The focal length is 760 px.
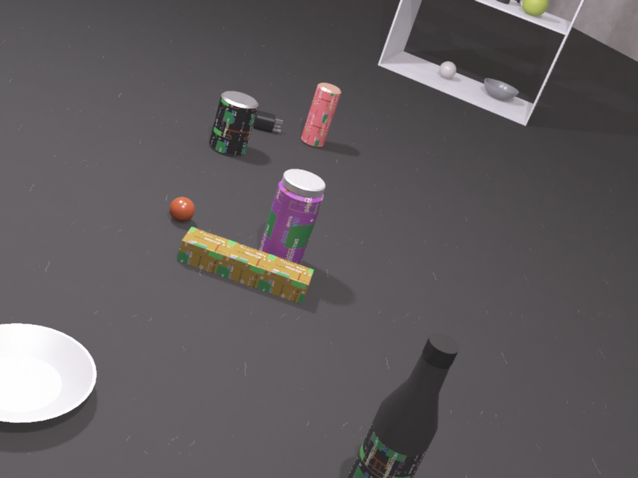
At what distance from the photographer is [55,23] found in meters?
1.85

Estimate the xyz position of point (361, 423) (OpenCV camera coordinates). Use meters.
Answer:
(0.052, 0.226, 0.925)

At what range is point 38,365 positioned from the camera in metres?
0.84

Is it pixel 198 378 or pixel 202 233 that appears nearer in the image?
pixel 198 378

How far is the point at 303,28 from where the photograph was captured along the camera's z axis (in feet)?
8.44

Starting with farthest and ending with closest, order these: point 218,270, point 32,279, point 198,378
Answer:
point 218,270
point 32,279
point 198,378

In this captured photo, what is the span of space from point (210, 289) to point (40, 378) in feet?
0.99

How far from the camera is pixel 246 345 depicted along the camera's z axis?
98.9 centimetres

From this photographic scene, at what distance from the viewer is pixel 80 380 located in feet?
2.70

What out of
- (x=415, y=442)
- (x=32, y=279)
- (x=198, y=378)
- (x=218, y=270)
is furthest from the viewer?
(x=218, y=270)

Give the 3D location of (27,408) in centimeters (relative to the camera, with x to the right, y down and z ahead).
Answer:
(-30.2, 17.5, 78.3)

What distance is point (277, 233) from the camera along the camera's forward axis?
1.14m

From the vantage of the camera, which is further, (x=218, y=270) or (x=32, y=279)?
(x=218, y=270)

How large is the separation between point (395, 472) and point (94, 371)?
0.34m

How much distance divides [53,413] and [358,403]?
37.2 centimetres

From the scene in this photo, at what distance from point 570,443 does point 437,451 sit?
8.54 inches

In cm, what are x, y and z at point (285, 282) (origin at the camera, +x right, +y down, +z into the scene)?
(-4.9, 6.3, 109.8)

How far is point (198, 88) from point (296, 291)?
828 millimetres

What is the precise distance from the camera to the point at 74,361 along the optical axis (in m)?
0.85

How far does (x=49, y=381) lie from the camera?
0.82m

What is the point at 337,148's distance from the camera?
5.573ft

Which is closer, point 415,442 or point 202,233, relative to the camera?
point 415,442

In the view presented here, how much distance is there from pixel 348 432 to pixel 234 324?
22.1 centimetres
